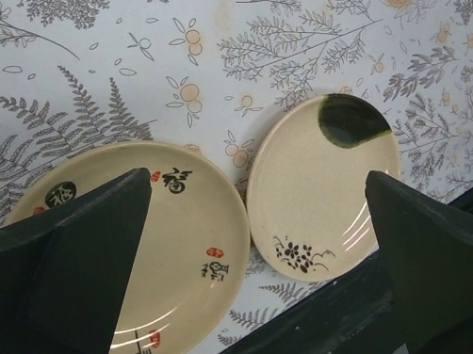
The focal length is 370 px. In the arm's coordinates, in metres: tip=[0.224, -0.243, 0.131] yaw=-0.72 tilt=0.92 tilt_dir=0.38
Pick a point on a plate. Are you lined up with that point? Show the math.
Plate: at (311, 227)
Where the gripper would land if lowered vertically: (183, 151)
Offset right in the image ≈ 0.111 m
Offset up in the image ≈ -0.072 m
Image right, in the arm's axes = (cos(yaw), sin(yaw)) = (cos(-0.72), sin(-0.72)) = (0.752, -0.659)
Image up, in the arm's axes = (-sin(yaw), cos(yaw)) = (0.659, 0.752)
Move = offset right · image right + offset up · image up = 0.111 · (0.752, -0.659) + (-0.072) · (0.659, 0.752) = (0.036, -0.127) m
Target = tip + move = (0.224, -0.243) + (0.036, -0.127) = (0.260, -0.370) m
Distance to move = √(0.036² + (-0.127)²) = 0.132 m
Lined up (within 0.02 m)? 0.132 ≥ 0.02, so no
